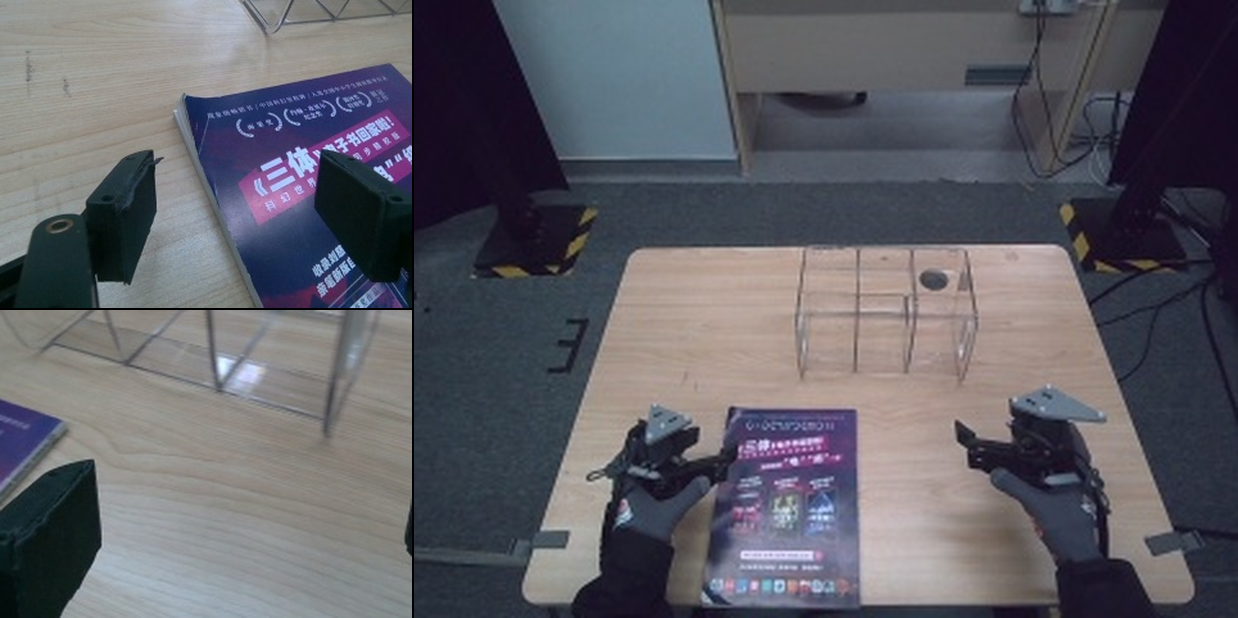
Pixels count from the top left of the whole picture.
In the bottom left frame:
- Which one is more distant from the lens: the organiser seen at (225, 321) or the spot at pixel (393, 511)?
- The organiser seen at (225, 321)
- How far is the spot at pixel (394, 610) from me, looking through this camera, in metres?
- 0.170 metres
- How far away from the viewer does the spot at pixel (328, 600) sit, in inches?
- 6.9 inches
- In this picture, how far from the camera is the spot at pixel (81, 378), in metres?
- 0.292 metres
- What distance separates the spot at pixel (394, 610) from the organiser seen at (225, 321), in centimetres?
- 24.8 centimetres
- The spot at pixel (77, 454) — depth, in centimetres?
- 24.5 centimetres
